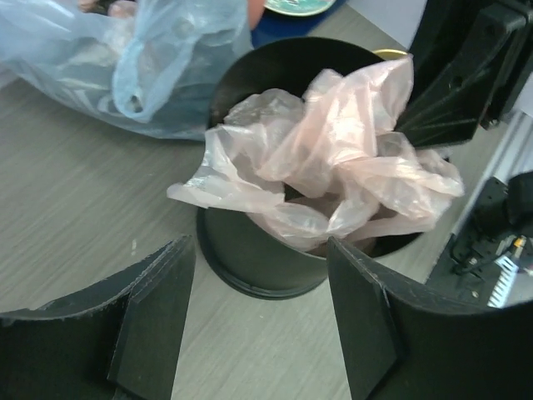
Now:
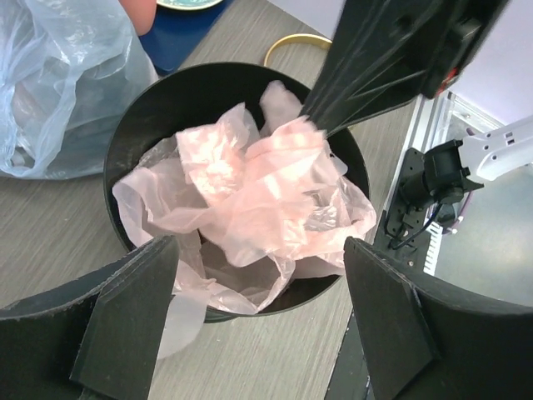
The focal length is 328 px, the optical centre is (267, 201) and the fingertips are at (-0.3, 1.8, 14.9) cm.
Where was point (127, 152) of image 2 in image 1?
[222, 100]
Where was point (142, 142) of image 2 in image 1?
[236, 94]
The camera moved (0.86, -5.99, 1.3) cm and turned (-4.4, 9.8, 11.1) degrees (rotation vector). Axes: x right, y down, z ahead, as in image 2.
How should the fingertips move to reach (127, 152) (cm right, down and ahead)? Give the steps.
In image 1: (222, 100)
Lens distortion: small
With the camera's turn undone = (222, 100) rotated by (4.4, -9.8, -11.1) degrees = (138, 84)
Disparity in y = 84 - 152 = -68 px
Pixels from centre = 84 - 201 = -117 px
Depth = (focal length * move down - pixels from centre * move ahead) / disparity = (328 * (-5.99) - (-117) * 1.3) / (-68) = (-1964.72 - (-152.1)) / (-68) = -1812.62 / (-68) = 26.7 cm
Right of the camera = (x - centre x) * depth / focal length = (127 - 267) * 26.7 / 328 = -11.4 cm
Down from the camera = (y - centre y) * depth / focal length = (152 - 201) * 26.7 / 328 = -4.0 cm
From the fingertips = (right, down, depth) - fingertips = (-11.4, -4.0, 26.7) - (-0.3, 1.8, 14.9) = (-11.1, -5.8, 11.8) cm
If I closed now, would that point be between the fingertips? no
